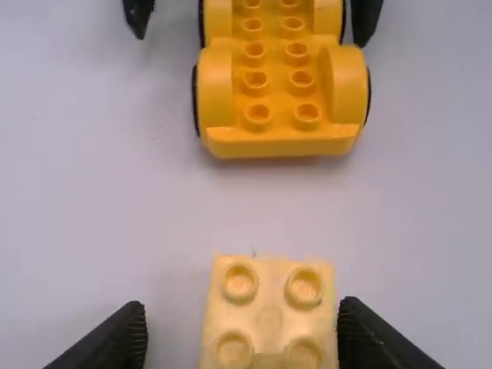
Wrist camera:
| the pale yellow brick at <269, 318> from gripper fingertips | 1.4 centimeters |
